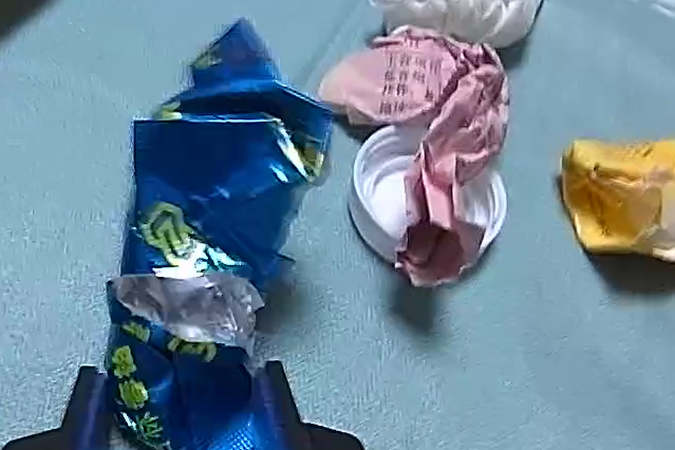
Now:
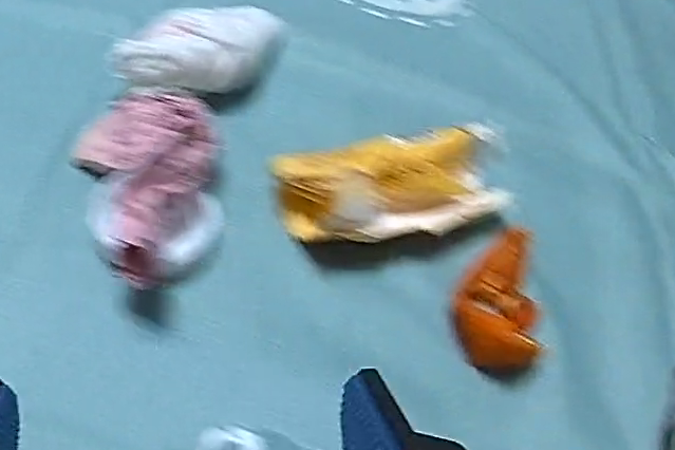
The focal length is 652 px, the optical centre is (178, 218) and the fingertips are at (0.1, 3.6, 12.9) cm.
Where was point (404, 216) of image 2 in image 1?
out of view
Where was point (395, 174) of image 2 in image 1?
out of view
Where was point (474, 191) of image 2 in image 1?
out of view
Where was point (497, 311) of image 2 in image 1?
out of view
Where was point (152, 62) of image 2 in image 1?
out of view
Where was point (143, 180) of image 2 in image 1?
[443, 140]
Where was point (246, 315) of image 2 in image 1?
[528, 336]
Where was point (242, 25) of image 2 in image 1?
out of view
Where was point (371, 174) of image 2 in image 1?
out of view
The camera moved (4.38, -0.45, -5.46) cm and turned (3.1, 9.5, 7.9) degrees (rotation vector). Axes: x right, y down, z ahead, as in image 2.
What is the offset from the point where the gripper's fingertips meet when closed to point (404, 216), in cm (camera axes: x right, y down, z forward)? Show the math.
In image 1: out of view, so can't triangulate
Depth by eye: about 21.7 cm
Right of the camera: about 7.8 cm
Down from the camera: about -0.1 cm
From the fingertips = (right, down, depth) - fingertips = (7.8, -0.1, 21.7) - (0.1, 3.6, 12.9) = (7.7, -3.7, 8.8) cm
Between the fingers? no
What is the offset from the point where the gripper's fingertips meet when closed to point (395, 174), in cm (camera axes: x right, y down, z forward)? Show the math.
In image 1: out of view, so can't triangulate
Depth by eye: about 21.9 cm
Right of the camera: about 7.6 cm
Down from the camera: about -1.5 cm
From the fingertips = (right, down, depth) - fingertips = (7.6, -1.5, 21.9) - (0.1, 3.6, 12.9) = (7.5, -5.1, 9.0) cm
Between the fingers? no
